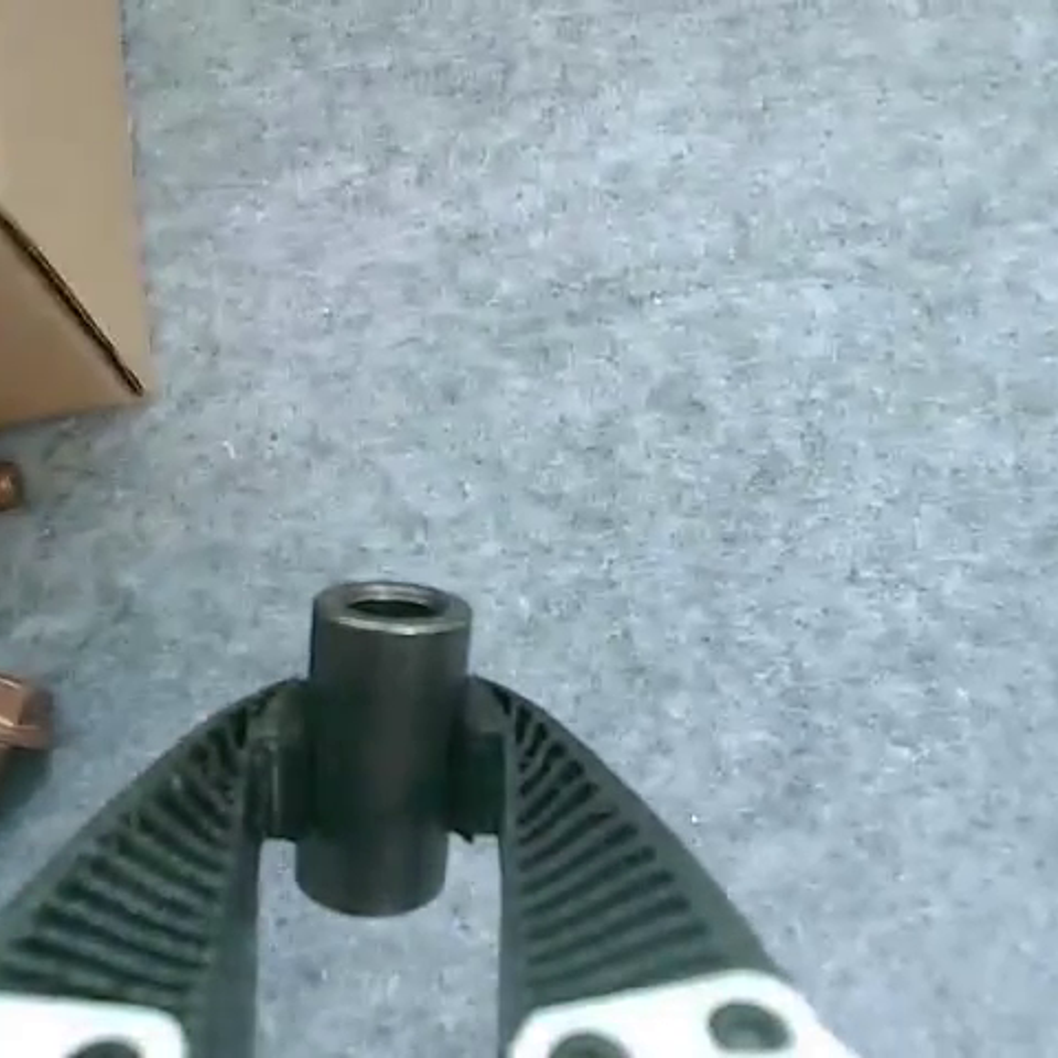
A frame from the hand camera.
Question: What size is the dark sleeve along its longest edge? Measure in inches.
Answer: 1.6 inches.

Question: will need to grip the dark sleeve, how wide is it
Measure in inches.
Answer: 0.7 inches.

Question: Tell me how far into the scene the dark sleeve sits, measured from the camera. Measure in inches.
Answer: 4.5 inches.

